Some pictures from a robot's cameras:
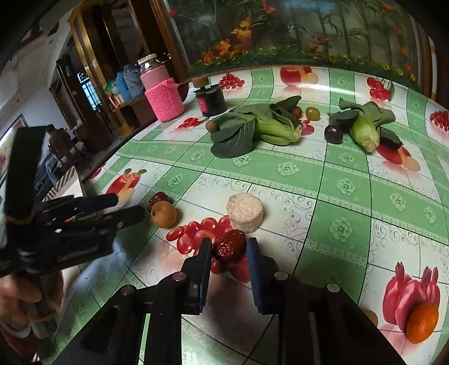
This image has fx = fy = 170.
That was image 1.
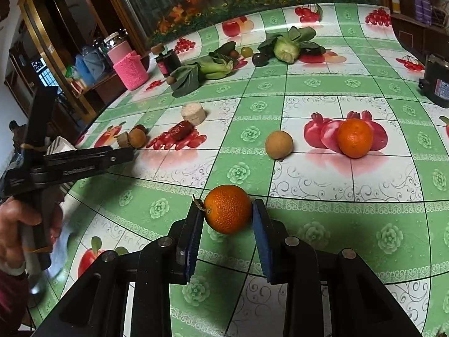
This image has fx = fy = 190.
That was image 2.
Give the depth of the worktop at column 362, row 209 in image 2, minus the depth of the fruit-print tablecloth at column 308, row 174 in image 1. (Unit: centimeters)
-6.1 cm

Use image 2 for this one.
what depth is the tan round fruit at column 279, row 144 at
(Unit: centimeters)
Approx. 15.3 cm

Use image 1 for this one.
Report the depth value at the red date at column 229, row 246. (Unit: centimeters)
Approx. 12.1 cm

